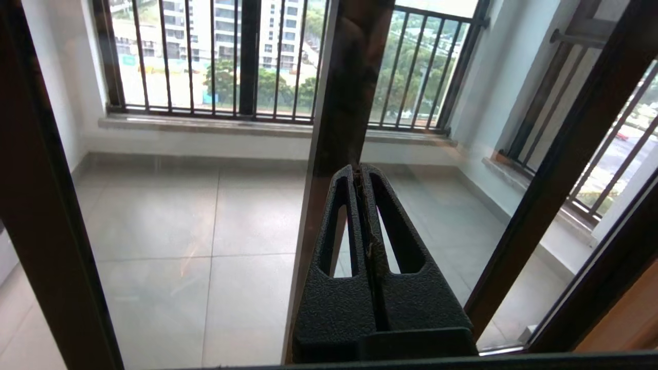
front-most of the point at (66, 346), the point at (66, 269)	point at (66, 269)
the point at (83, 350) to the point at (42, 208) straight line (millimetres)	354
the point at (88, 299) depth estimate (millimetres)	583
